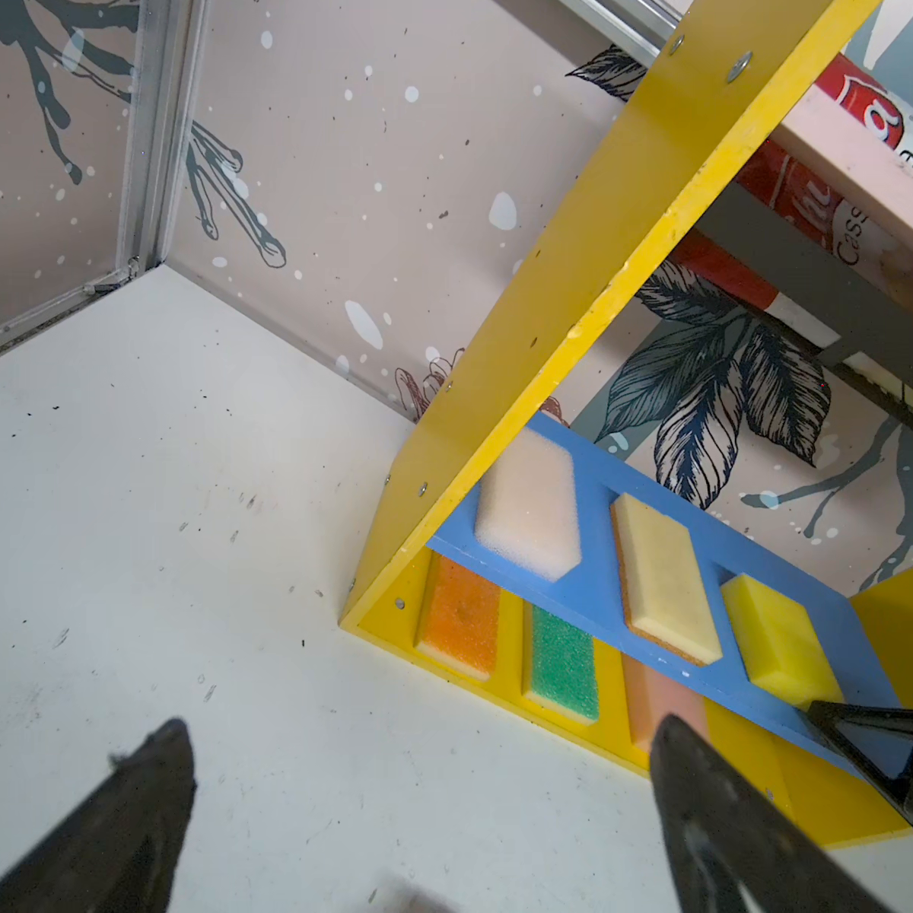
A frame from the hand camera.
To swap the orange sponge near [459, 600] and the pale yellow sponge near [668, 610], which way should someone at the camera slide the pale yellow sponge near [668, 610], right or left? left
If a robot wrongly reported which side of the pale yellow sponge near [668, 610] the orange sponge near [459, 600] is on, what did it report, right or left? right
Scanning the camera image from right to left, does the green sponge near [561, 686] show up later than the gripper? no
